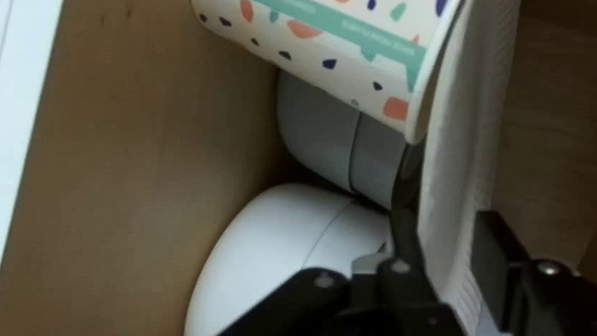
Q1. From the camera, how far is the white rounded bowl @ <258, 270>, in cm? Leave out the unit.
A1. 32.9

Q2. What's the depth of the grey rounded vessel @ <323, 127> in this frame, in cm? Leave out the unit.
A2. 32.4

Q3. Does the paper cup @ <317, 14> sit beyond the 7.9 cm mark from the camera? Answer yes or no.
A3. yes

